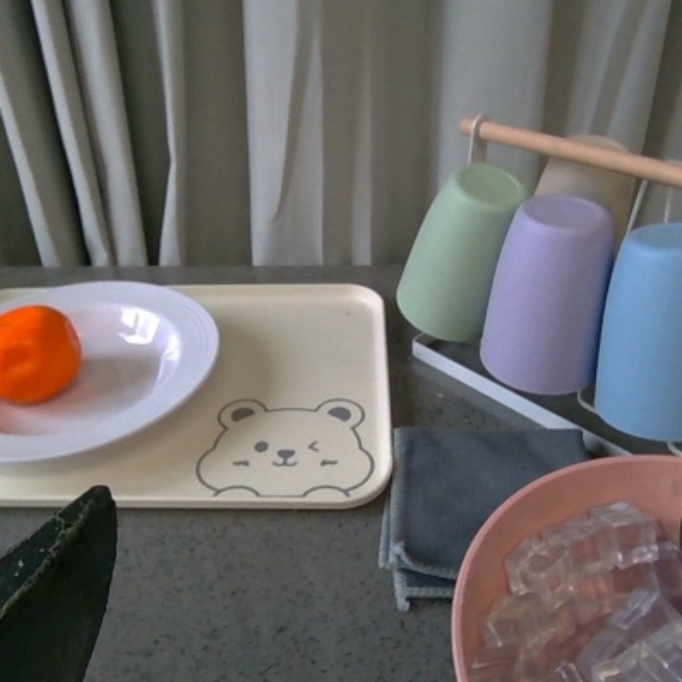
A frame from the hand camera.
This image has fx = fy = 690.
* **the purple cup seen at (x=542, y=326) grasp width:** 6.5 centimetres
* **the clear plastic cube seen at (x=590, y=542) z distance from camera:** 29.1 centimetres
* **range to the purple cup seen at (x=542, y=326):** 39.6 centimetres
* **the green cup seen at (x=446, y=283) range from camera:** 45.0 centimetres
